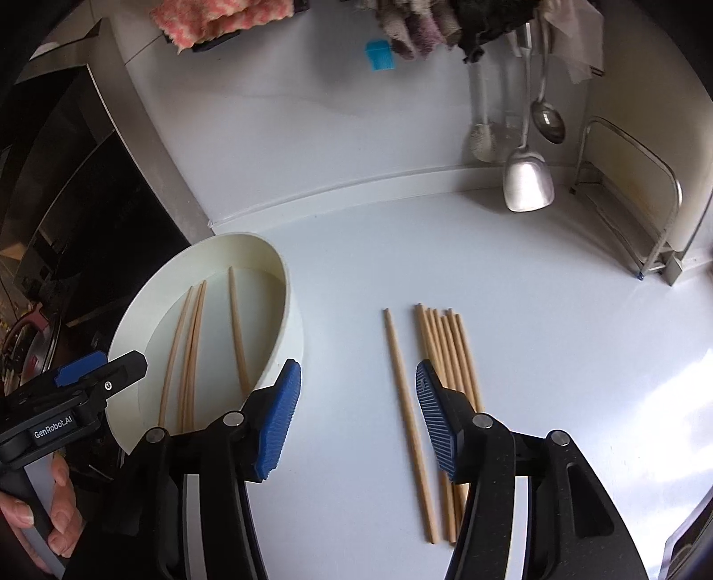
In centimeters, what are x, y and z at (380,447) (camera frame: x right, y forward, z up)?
(1.9, 21.3, -12.3)

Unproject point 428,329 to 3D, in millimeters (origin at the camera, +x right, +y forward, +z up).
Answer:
(69, 261, -25)

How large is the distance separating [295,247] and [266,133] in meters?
0.180

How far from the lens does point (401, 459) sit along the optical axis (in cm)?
20.2

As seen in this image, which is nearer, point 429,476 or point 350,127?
point 429,476

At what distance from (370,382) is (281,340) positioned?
0.097 metres

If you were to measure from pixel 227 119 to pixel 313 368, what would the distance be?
35.8cm

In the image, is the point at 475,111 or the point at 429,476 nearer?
the point at 429,476

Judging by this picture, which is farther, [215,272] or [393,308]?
[215,272]

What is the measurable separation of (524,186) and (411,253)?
194 mm

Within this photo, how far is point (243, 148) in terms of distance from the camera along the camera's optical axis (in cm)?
33.5

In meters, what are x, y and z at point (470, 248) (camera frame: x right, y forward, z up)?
(0.142, 0.322, 0.070)

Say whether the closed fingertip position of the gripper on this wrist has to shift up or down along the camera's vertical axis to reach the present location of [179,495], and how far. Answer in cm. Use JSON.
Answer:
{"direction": "down", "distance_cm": 2.0}

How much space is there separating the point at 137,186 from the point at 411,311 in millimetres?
409

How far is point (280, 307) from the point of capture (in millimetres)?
296

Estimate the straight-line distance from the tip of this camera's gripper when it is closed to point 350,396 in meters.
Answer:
0.127

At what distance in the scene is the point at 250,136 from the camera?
32.1cm

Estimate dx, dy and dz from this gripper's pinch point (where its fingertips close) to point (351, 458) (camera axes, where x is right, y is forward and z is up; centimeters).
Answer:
(-0.7, 8.1, -9.7)

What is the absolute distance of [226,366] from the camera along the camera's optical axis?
26.4 centimetres

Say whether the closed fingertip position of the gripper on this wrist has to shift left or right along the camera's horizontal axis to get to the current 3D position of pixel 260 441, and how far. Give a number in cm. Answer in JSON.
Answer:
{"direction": "left", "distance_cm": 2.9}

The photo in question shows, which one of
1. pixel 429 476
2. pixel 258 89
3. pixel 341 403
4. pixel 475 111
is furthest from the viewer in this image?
pixel 475 111

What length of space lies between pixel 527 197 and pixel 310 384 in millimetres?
372

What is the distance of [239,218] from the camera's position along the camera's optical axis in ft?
1.392

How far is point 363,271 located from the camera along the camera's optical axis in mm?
334

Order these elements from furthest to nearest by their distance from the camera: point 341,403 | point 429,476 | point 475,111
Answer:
point 475,111
point 341,403
point 429,476

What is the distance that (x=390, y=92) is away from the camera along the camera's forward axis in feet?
0.938

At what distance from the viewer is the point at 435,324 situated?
0.875 ft
